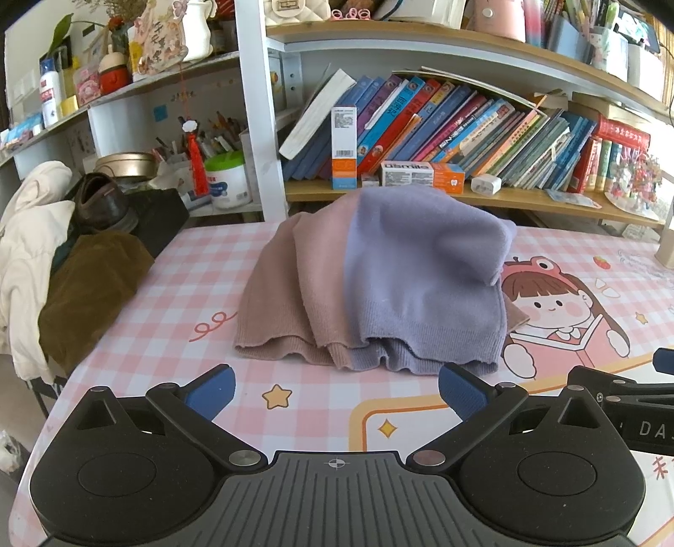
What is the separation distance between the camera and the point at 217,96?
634mm

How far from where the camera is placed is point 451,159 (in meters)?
0.525

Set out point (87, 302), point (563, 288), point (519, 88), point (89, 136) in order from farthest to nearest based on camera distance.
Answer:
point (89, 136), point (519, 88), point (563, 288), point (87, 302)

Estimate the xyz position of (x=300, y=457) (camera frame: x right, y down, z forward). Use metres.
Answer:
(-0.008, 0.036, 0.060)

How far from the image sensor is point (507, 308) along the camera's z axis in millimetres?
321

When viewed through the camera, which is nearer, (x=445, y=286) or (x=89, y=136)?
(x=445, y=286)

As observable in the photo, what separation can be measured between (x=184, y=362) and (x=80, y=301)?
180 millimetres

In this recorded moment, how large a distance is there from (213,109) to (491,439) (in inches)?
33.22

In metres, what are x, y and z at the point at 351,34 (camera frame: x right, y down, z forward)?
(0.022, -0.418, 0.389)

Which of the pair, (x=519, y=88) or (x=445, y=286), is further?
(x=519, y=88)

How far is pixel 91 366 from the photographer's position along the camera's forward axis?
278 millimetres

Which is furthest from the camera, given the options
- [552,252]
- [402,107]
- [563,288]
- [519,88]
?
[519,88]

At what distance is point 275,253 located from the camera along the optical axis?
14.84 inches

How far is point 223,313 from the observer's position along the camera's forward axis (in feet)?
1.133

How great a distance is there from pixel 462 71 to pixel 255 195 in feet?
1.762

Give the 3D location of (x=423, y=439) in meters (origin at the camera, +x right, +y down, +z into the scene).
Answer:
(0.066, 0.116, 0.219)

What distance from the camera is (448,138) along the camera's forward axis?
0.491 metres

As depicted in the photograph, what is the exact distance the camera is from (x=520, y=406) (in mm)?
76

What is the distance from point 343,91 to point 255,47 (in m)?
0.153

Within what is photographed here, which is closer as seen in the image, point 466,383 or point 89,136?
point 466,383

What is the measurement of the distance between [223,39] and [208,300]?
0.437 metres

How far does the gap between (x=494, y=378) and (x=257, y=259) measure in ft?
1.098

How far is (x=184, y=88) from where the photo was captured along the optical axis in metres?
0.616
